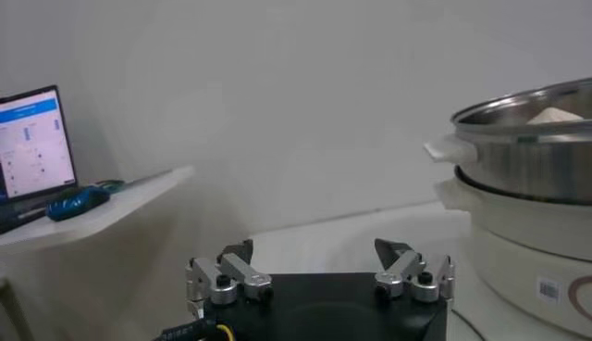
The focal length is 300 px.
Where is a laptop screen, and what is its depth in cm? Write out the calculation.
Pixel: (37, 140)
Edge pixels: (19, 94), (41, 193)
Apparent size = √((41 - 19)² + (193 - 94)²) = 101 px
Physical size ≈ 23.7 cm
Distance = focal length × physical size / apparent size = 300 × 23.7 / 101 = 70.4 cm
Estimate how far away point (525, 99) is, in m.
0.444
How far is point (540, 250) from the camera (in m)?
0.298
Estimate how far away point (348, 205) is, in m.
0.728
